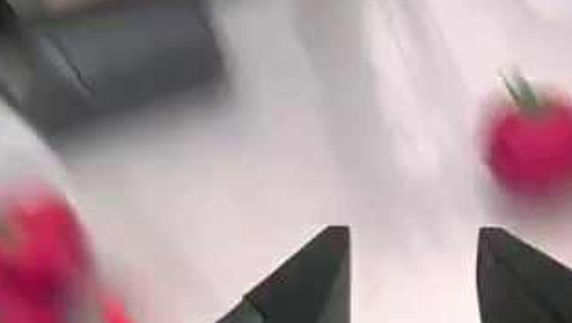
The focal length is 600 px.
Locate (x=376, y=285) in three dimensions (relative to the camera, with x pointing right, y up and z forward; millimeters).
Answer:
(59, -79, 377)

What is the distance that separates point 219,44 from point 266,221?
18.7 cm

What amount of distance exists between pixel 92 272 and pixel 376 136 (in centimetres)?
22.7

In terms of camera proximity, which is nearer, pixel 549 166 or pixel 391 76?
pixel 549 166

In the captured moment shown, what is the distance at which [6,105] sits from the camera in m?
0.592

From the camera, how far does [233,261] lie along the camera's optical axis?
41.7cm

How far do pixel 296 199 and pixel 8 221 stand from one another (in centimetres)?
18.2

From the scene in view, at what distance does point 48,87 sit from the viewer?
1.711 feet

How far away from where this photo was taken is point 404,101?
46.6 cm

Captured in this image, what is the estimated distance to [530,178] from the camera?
363mm

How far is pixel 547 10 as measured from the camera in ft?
1.597

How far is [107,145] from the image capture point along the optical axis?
52.3 centimetres

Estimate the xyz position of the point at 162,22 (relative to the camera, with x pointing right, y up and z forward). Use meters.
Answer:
(-0.099, 0.114, 0.501)

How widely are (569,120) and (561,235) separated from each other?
0.074 m

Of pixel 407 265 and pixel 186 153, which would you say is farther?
pixel 186 153

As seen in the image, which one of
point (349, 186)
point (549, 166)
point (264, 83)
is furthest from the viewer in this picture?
point (264, 83)

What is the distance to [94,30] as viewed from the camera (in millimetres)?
510

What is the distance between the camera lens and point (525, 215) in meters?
0.377

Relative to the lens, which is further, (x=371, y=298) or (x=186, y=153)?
(x=186, y=153)

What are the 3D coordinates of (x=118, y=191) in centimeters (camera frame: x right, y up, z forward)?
(-12.9, -2.3, 48.7)

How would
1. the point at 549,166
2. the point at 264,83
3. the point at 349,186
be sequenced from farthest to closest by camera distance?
the point at 264,83 → the point at 349,186 → the point at 549,166

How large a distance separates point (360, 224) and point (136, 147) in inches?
8.32

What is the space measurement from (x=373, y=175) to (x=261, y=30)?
0.212m
